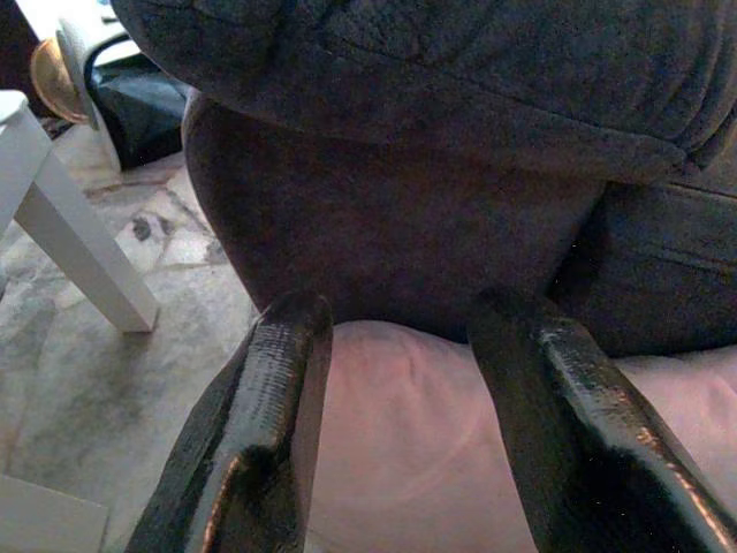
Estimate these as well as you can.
distance from camera to the spot at (555, 411): 64 mm
the spot at (713, 89) ↔ the spot at (60, 346) distance: 808 mm
further back: the spot at (14, 161) or the spot at (134, 232): the spot at (134, 232)
farther target (the spot at (409, 269), the spot at (713, 89)): the spot at (409, 269)
sensor-to-spot at (60, 346) distance: 688 mm
